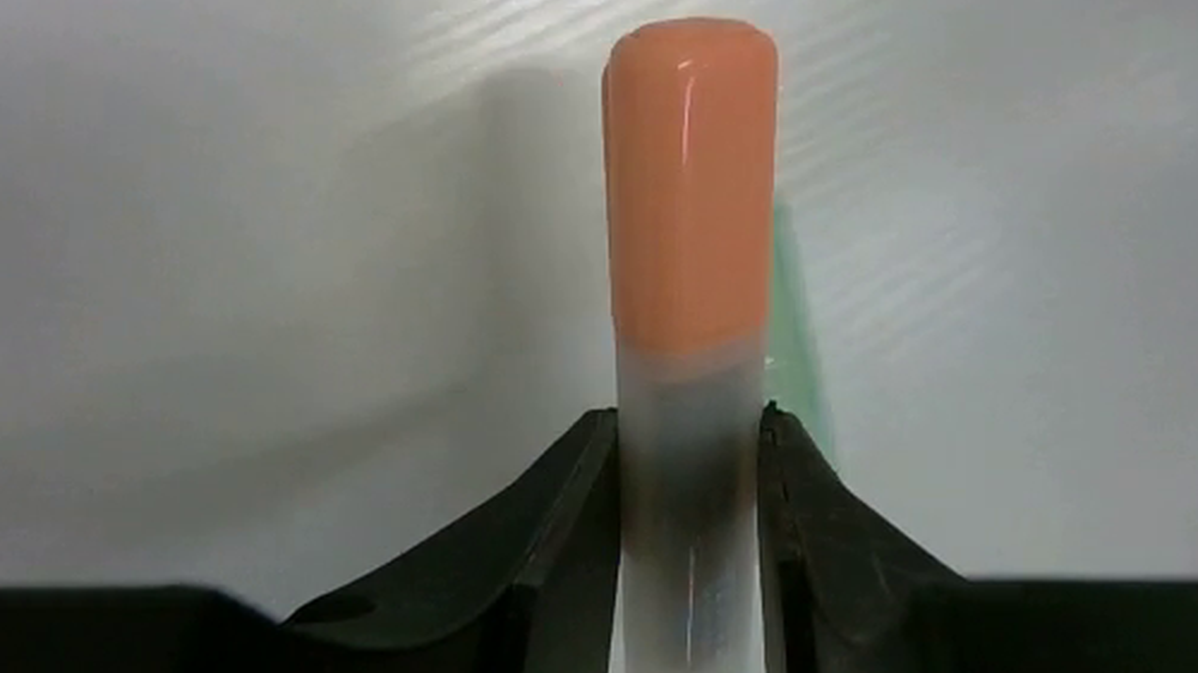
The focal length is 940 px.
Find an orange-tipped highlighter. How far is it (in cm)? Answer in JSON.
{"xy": [686, 82], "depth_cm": 10.9}
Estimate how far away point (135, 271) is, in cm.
15.1
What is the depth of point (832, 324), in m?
0.201
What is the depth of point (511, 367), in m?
0.177
